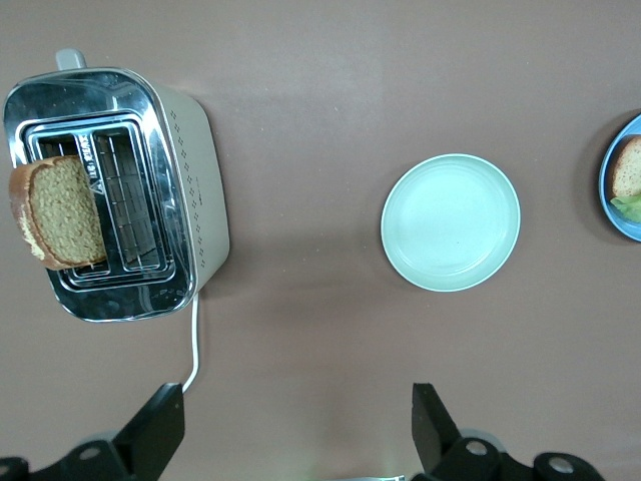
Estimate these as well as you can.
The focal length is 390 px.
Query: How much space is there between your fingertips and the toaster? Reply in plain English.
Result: The Euclidean distance from the gripper fingertips to the toaster is 304 mm.
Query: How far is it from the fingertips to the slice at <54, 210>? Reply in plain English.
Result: From the fingertips, the distance to the slice at <54, 210> comes to 315 mm.
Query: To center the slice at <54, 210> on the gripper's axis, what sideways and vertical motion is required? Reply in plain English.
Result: To line the gripper up with the slice at <54, 210> in its own frame, it should move 236 mm left and 76 mm up.
